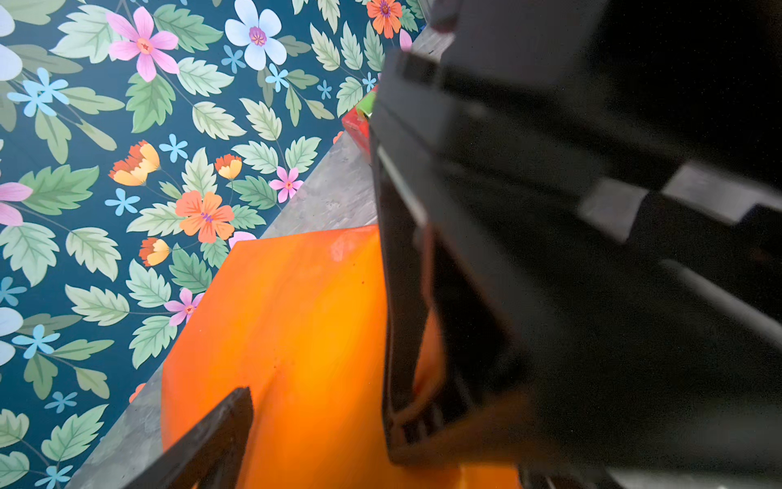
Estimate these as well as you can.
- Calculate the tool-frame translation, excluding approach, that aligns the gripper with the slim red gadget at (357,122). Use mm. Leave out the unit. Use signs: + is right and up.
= -14, 70
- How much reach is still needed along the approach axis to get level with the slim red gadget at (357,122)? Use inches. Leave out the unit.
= 9.2
